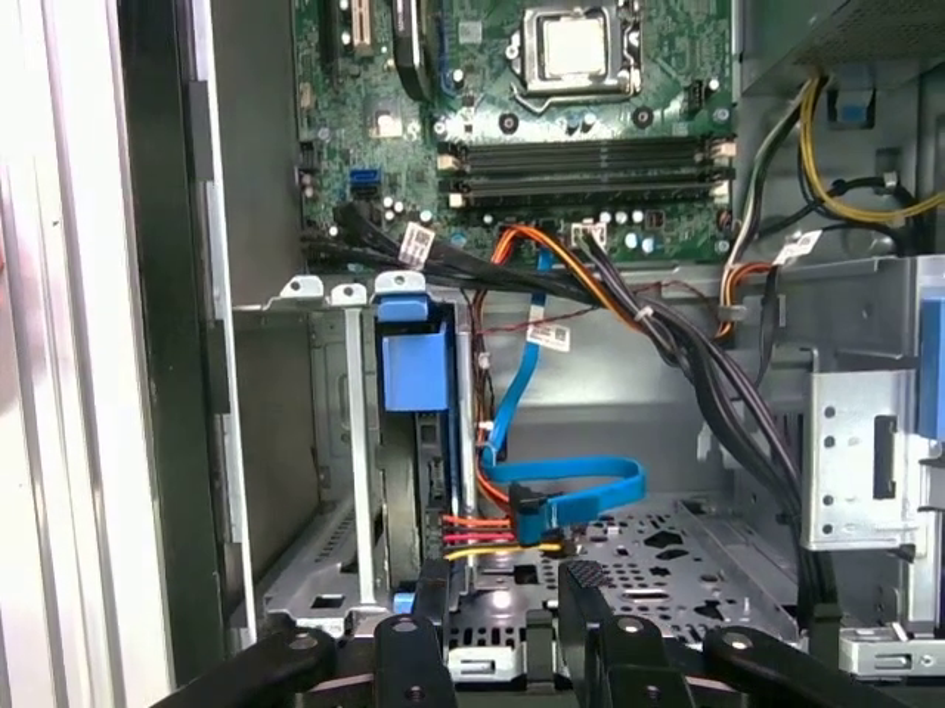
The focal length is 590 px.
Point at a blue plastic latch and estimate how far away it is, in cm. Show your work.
Position in the image: (415, 360)
Opposite edges: (413, 335), (417, 410)
Span in the image = sqrt((417 - 413)**2 + (410 - 335)**2) = 75 px
True span ~ 2.6 cm
Depth = focal length * true span / span in the image = 590 * 2.6 / 75 = 20.5 cm
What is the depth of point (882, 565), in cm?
21.0
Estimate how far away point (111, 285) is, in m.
0.367
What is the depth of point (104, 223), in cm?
36.4
